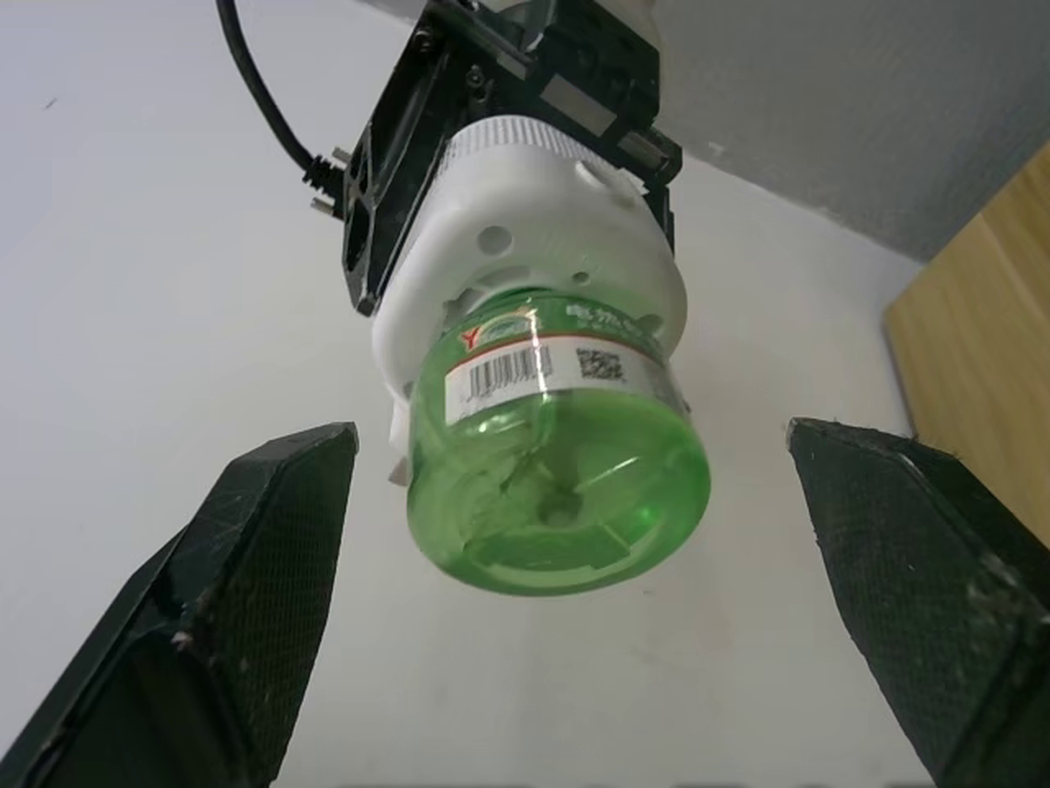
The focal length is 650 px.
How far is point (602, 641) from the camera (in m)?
0.268
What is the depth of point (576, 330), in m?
0.101
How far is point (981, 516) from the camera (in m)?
0.067
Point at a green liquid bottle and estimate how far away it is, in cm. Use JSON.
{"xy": [563, 480], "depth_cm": 10.1}
